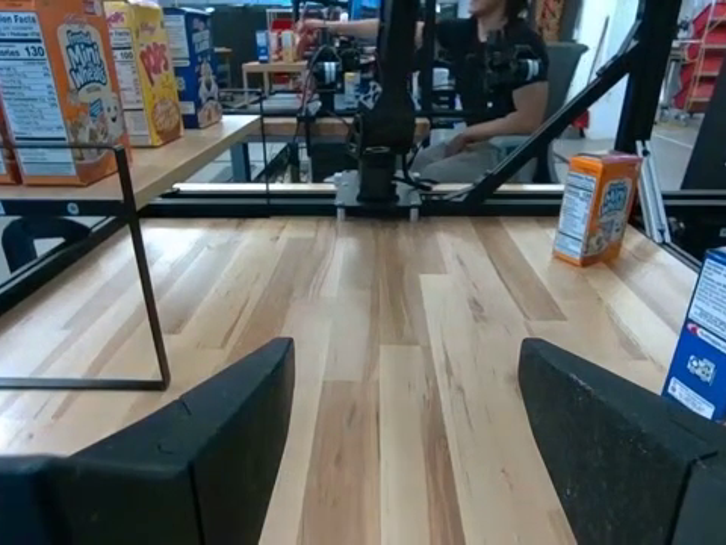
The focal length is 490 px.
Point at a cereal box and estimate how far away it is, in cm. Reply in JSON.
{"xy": [44, 35], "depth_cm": 28.9}
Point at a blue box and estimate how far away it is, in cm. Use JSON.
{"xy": [189, 59], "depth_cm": 52.5}
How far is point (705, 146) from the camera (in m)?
3.111
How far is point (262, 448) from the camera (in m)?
0.083
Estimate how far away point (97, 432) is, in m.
0.327
